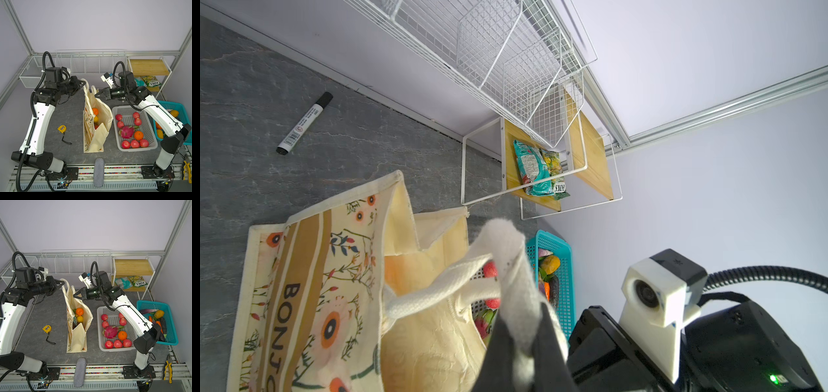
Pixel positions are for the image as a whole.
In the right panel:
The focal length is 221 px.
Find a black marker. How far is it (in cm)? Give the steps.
Position in the image: (305, 121)
Endpoints: (279, 153), (331, 93)
Apparent size = √((331 − 279)² + (153 − 93)²) = 79 px
Physical size ≈ 13.7 cm
Distance from the camera = focal length × physical size ÷ apparent size = 221 × 13.7 ÷ 79 = 38.3 cm
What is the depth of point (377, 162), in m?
0.467
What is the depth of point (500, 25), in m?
0.394
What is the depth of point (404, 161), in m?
0.515
